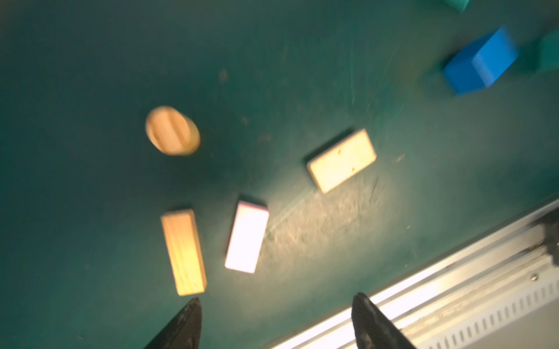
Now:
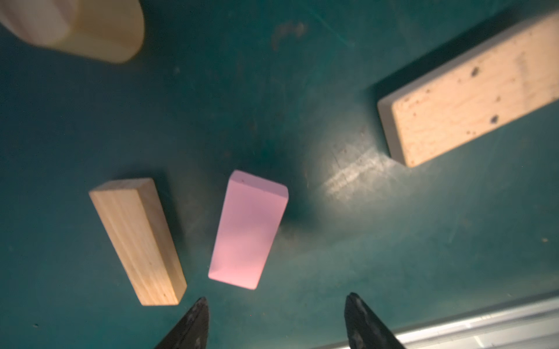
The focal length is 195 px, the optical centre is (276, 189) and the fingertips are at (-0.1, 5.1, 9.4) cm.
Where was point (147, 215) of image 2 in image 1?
[192, 230]
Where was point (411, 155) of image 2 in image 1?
[323, 188]
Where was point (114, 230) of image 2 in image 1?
[171, 240]
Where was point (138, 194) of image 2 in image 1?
[190, 217]
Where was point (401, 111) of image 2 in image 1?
[314, 168]
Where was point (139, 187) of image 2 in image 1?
[189, 213]
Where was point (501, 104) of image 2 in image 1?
[353, 163]
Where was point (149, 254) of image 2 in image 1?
[190, 255]
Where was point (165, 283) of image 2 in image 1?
[197, 276]
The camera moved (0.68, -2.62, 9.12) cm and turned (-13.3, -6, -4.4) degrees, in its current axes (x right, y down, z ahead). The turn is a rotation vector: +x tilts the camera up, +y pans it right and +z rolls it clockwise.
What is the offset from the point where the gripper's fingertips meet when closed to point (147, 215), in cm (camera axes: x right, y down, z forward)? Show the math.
Same point in image 1: (192, 230)
Lens distortion: small
Without the rotation = (192, 230) rotated by (13.3, 6, 4.4) degrees = (215, 178)
Shift in x = 215 - 147 = 68 px
Pixels from centre = 215 - 276 = -61 px
Depth = (focal length * move right - pixels from centre * move ahead) / shift = (195 * 0.68 - (-61) * 9.12) / 68 = (132.6 - (-556.32)) / 68 = 688.92 / 68 = 10.1 cm
Right of the camera = (x - centre x) * depth / focal length = (147 - 276) * 10.1 / 195 = -6.7 cm
Down from the camera = (y - centre y) * depth / focal length = (215 - 189) * 10.1 / 195 = 1.3 cm
From the fingertips = (right, down, depth) - fingertips = (-6.7, 1.3, 10.1) - (-0.1, 5.1, 9.4) = (-6.6, -3.8, 0.7) cm
Between the fingers? no
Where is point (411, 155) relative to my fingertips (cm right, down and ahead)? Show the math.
Same point in image 1: (323, 188)
Lens distortion: small
Without the rotation = (323, 188) rotated by (13.3, 6, 4.4) degrees = (349, 146)
Shift in x = 349 - 411 = -62 px
Pixels from centre = 349 - 276 = 73 px
Depth = (focal length * move right - pixels from centre * move ahead) / shift = (195 * 0.68 - 73 * 9.12) / (-62) = (132.6 - 665.76) / (-62) = -533.16 / (-62) = 8.6 cm
Right of the camera = (x - centre x) * depth / focal length = (411 - 276) * 8.6 / 195 = 6.0 cm
Down from the camera = (y - centre y) * depth / focal length = (155 - 189) * 8.6 / 195 = -1.5 cm
From the fingertips = (right, down, depth) - fingertips = (6.0, -1.5, 8.6) - (-0.1, 5.1, 9.4) = (6.1, -6.6, -0.8) cm
Between the fingers? no
